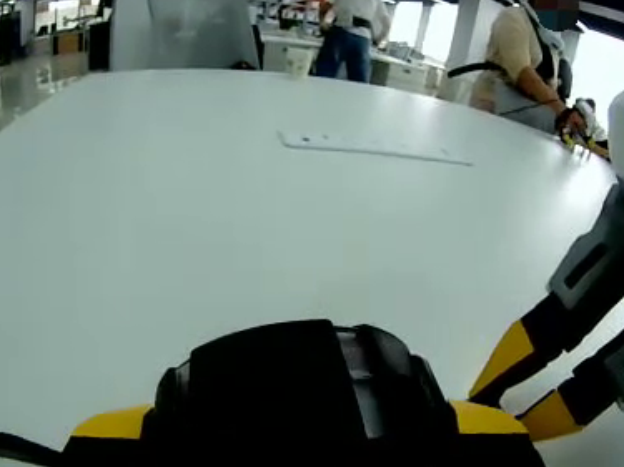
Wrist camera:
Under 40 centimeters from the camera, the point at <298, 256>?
Yes.
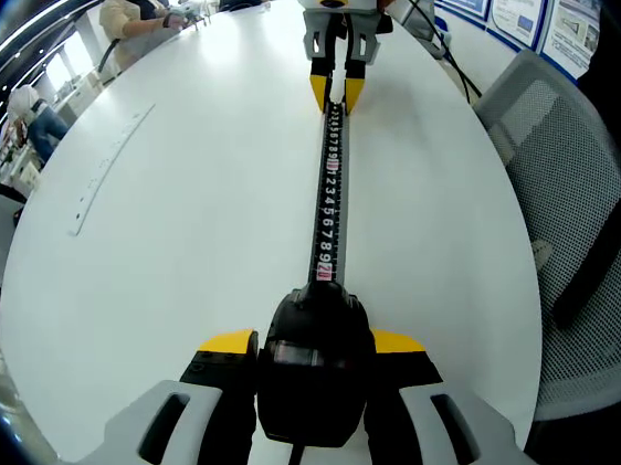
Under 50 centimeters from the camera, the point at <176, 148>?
Yes.
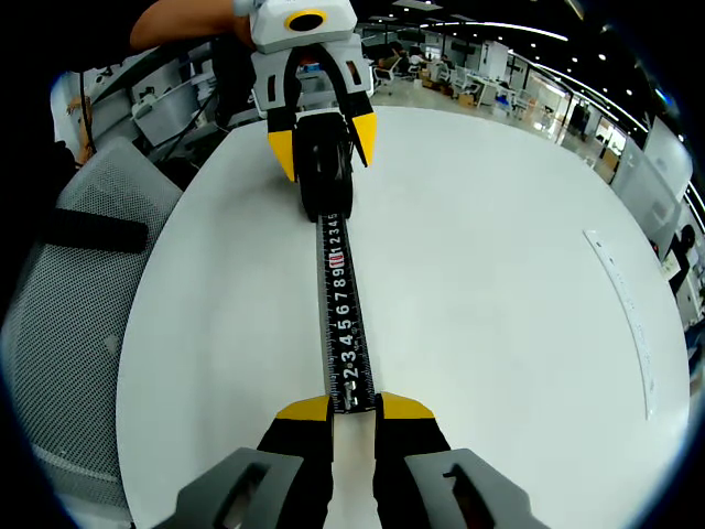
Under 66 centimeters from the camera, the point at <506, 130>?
Yes.
